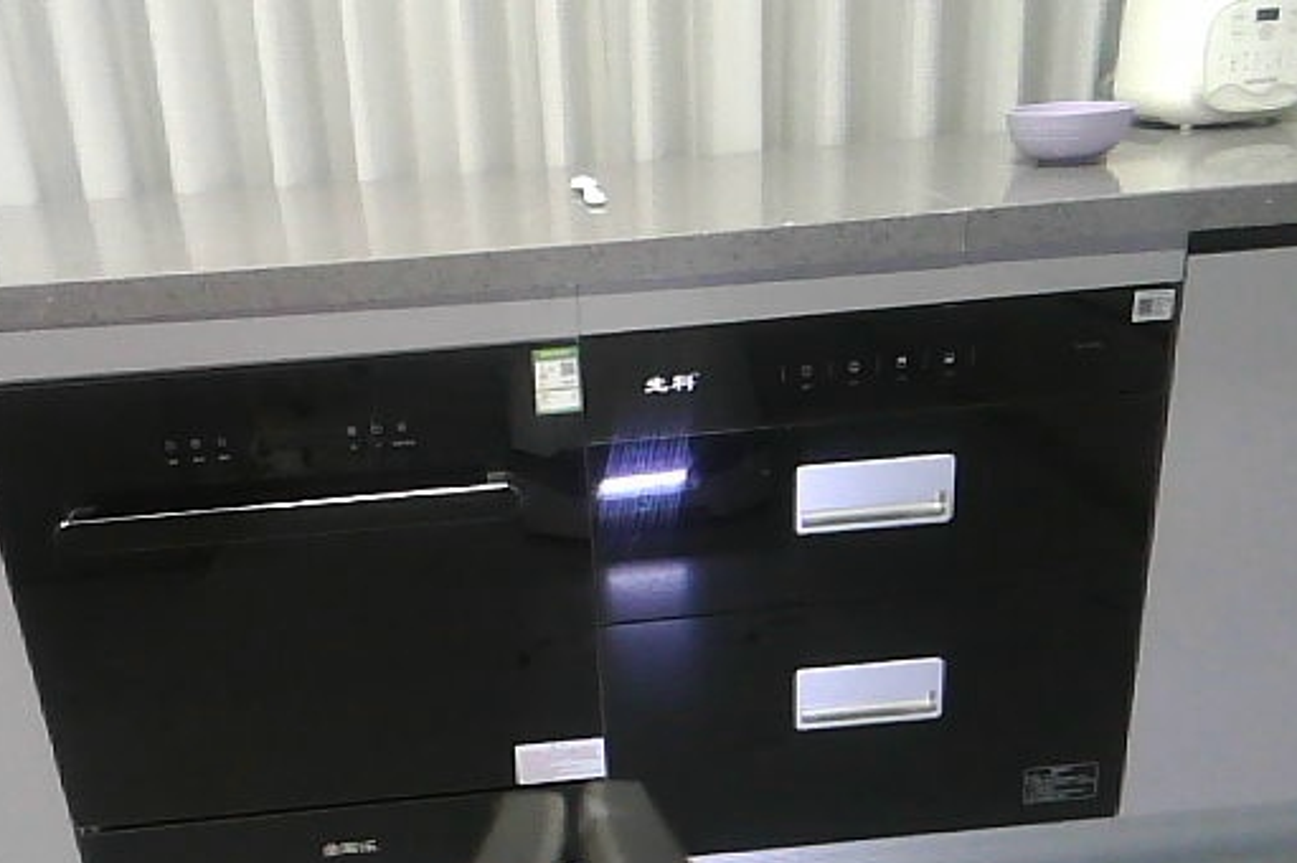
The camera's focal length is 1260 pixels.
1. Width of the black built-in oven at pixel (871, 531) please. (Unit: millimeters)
roughly 585 mm
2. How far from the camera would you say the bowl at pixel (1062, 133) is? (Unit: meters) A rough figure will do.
Somewhere near 1.35 m.
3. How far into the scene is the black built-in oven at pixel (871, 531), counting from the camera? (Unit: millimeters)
Around 1316 mm.
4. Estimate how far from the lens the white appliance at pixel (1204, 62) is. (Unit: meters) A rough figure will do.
It's 1.54 m away.
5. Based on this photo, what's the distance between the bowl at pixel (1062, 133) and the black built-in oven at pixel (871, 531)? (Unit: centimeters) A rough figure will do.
Best guess: 47 cm.
